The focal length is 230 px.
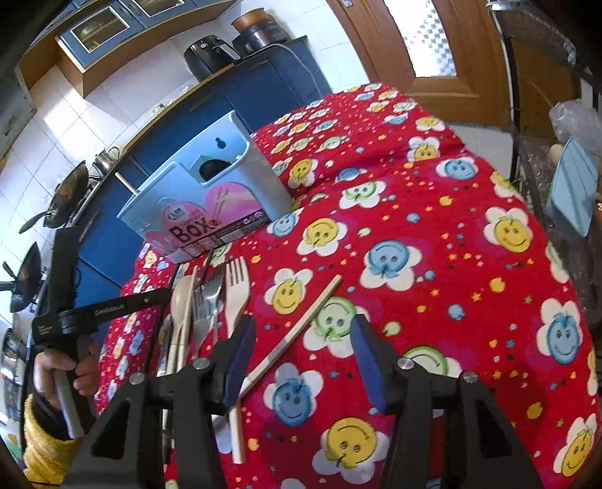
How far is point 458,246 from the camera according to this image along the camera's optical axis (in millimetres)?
118

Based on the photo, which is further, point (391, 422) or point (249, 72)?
point (249, 72)

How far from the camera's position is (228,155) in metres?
0.23

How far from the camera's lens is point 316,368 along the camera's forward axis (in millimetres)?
122

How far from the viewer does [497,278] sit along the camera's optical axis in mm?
94

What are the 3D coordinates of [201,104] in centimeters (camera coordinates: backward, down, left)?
(-70.2, -63.1, 40.0)

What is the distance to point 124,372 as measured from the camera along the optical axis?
22.3 centimetres

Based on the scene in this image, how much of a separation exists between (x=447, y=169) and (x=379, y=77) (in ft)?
4.54

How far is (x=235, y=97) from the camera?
31.57 inches

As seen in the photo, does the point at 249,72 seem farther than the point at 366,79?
No

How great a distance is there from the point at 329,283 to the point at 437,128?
0.686ft

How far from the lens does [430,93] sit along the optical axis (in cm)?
91.2

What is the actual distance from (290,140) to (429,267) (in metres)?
0.29

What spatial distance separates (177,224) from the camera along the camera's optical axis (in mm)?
222

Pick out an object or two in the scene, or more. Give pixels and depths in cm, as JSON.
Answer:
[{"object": "cream plastic fork", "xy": [235, 290], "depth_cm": 19.1}, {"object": "beige chopstick", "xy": [301, 327], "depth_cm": 13.8}]

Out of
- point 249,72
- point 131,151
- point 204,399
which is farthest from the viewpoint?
point 249,72

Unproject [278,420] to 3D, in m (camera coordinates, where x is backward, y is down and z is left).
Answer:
(-0.112, 0.094, 0.014)

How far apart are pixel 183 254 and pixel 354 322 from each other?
0.24 metres
